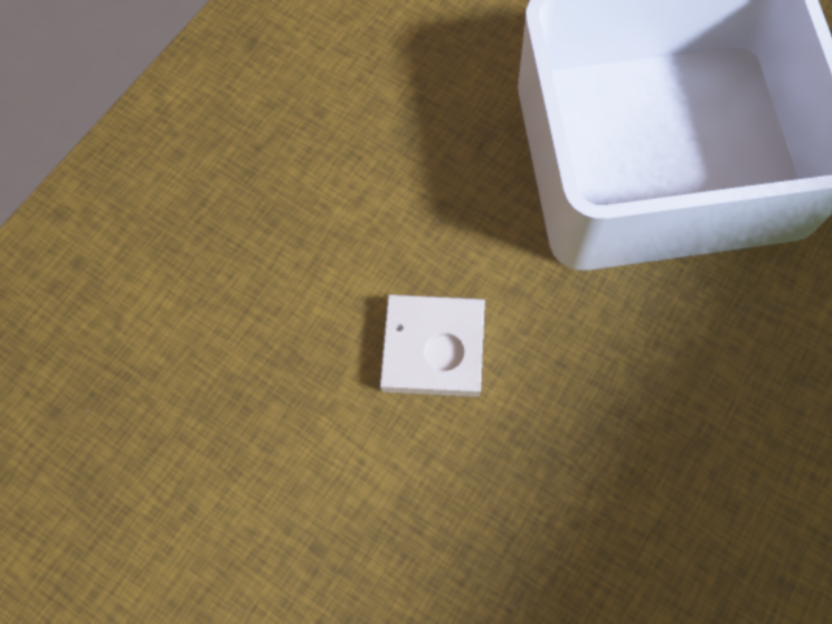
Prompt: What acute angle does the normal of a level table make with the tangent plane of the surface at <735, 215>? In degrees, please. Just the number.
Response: 0

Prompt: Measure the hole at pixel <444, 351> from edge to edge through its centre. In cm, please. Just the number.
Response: 2.5

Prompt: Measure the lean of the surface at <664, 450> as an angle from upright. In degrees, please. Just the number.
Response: 90

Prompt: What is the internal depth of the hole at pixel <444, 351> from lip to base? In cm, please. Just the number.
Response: 0.7

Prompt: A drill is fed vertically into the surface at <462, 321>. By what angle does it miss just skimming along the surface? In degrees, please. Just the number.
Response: 90

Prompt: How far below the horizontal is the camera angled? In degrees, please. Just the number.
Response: 70

